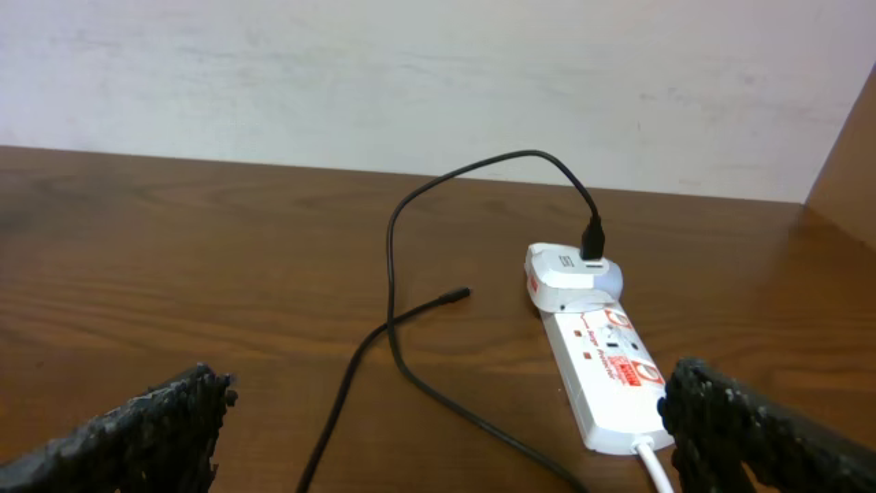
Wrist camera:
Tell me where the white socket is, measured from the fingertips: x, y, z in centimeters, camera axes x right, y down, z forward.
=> (12.3, 4.4, 21.0)
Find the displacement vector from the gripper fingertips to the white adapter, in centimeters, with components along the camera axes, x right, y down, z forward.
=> (10.2, -1.1, 25.0)
